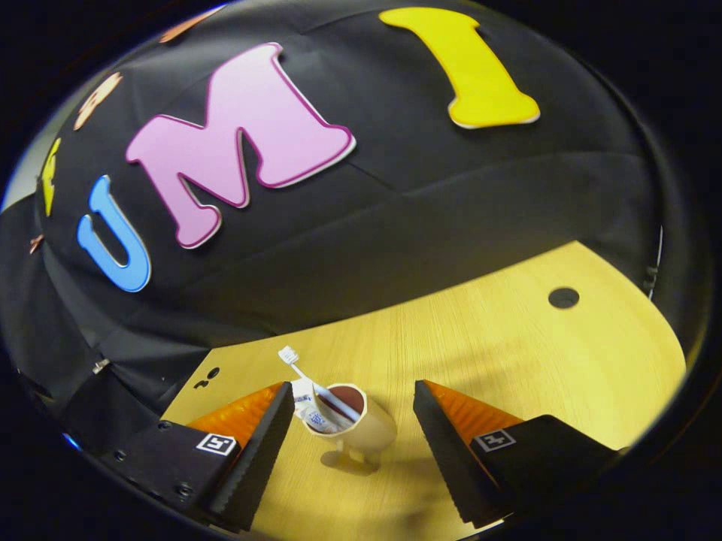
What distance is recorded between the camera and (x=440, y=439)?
0.081m

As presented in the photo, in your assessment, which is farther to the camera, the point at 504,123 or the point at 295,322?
the point at 295,322

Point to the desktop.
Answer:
(563, 297)

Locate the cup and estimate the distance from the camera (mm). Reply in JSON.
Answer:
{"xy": [363, 430], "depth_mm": 192}

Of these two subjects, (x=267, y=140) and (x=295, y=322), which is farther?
(x=295, y=322)

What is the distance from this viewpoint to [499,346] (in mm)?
286

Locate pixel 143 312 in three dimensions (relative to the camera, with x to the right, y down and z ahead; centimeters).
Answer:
(-67.4, 14.2, 51.0)

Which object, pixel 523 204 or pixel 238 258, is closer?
pixel 523 204

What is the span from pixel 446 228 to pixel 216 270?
436 millimetres

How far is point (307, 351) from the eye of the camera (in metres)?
0.492

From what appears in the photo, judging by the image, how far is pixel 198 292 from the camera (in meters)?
0.464

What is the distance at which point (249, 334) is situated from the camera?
592 mm

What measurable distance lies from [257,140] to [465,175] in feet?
1.010

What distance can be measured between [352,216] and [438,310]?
0.796ft

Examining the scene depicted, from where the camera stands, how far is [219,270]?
1.374 ft

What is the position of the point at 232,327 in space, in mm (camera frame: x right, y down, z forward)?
(-345, 172, 566)

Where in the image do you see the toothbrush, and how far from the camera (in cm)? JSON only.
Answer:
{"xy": [290, 359], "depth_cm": 23.2}

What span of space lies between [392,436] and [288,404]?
196 mm

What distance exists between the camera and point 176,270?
16.26 inches

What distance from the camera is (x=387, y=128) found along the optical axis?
277 mm
